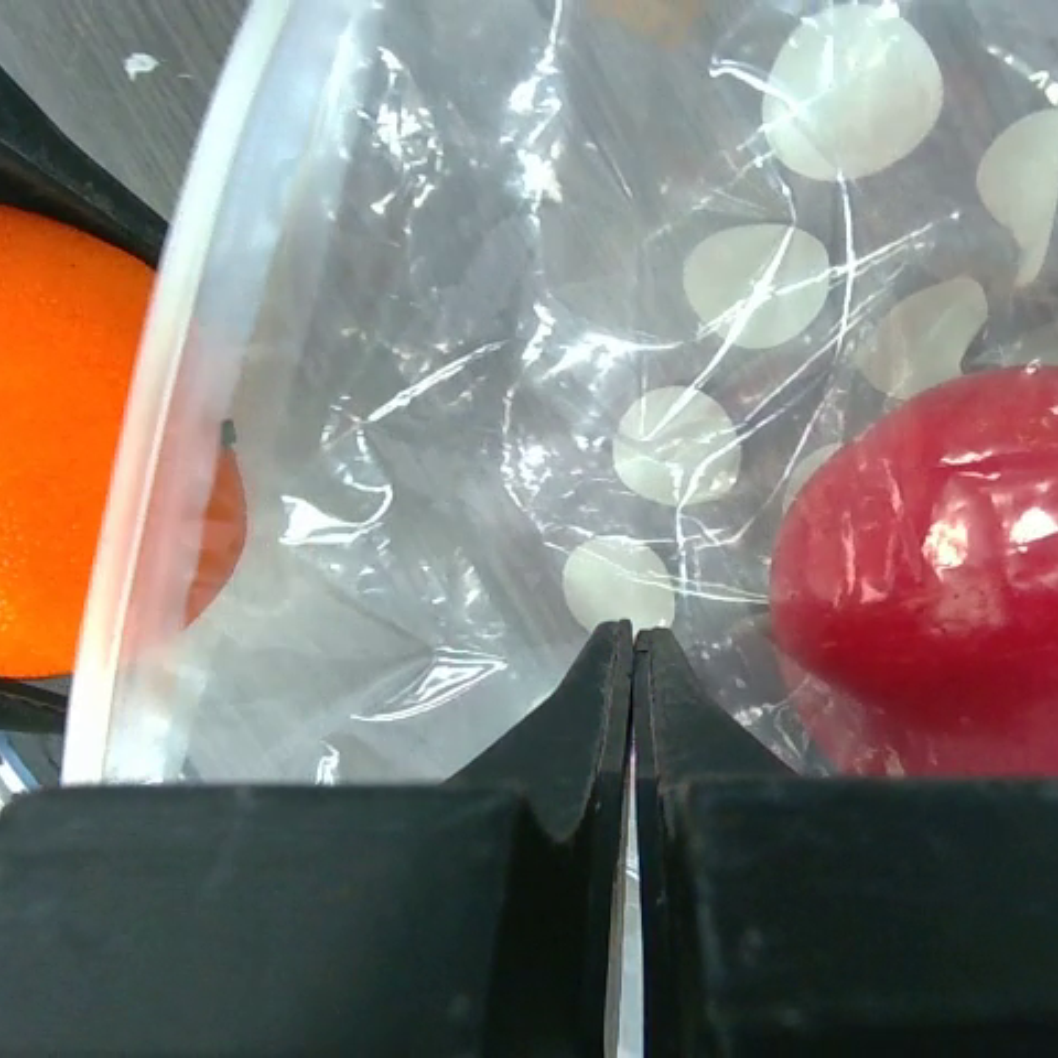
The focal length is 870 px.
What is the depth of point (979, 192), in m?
0.171
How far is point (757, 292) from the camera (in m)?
0.186
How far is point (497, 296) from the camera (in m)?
0.201
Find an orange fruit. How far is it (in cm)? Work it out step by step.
Position in the image: (47, 298)
Edge pixels: (52, 223), (52, 673)
Apparent size = 673 - 223 = 450 px
Real size: about 6.9 cm
Distance from the camera = focal length * real size / apparent size = 870 * 6.9 / 450 = 13.3 cm
